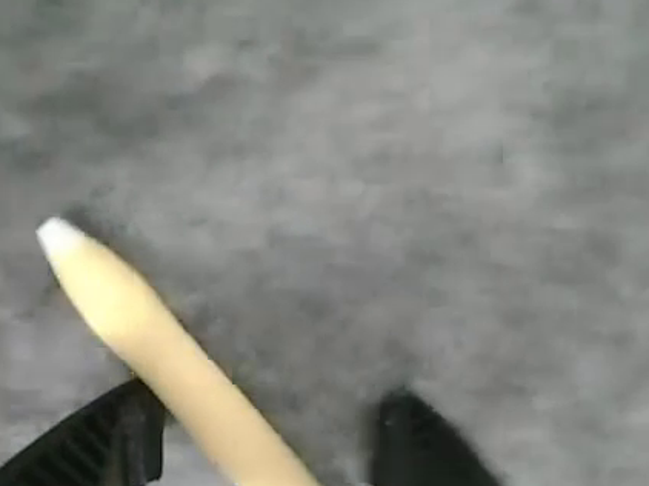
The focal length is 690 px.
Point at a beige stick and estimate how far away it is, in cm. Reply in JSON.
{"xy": [179, 363], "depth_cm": 10.9}
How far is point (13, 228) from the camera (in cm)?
10.6
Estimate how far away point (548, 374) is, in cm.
11.6
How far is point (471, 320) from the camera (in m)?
0.112
